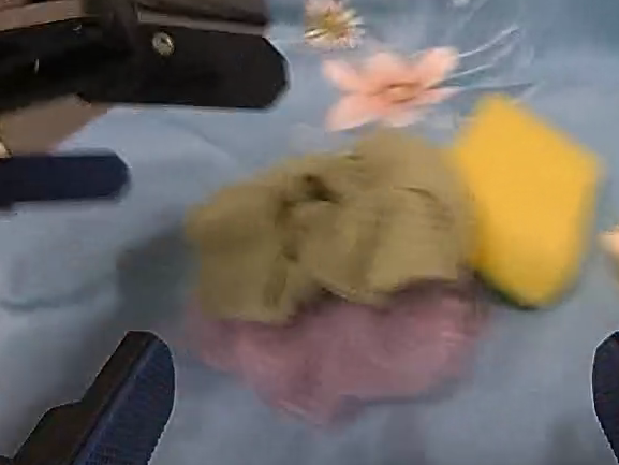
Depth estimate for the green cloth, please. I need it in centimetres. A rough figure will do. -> 20
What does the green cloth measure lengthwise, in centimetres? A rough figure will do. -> 9
